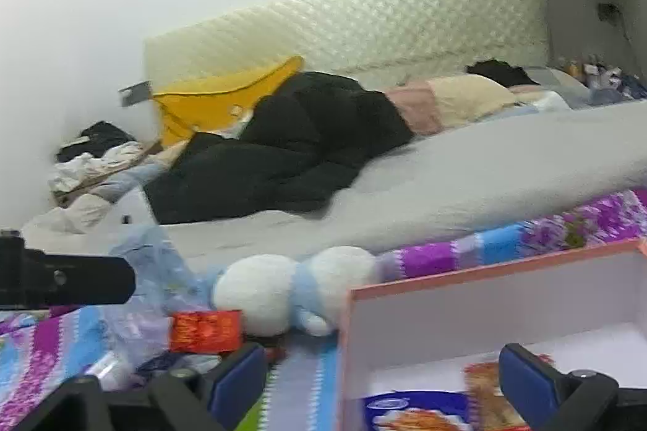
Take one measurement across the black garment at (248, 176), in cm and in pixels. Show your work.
True size ≈ 52.5 cm
Opposite edges: (172, 223), (385, 95)
Size in pixels = √((385 − 172)² + (223 − 95)²) = 249 px
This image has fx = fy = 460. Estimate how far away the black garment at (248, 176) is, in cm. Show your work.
Distance from the camera = focal length × true size / size in pixels = 460 × 52.5 / 249 = 97.0 cm
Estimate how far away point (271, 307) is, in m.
0.557
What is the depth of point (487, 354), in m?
0.516
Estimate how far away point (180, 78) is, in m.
1.828
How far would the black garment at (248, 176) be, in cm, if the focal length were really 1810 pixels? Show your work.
Distance from the camera = focal length × true size / size in pixels = 1810 × 52.5 / 249 = 381.6 cm
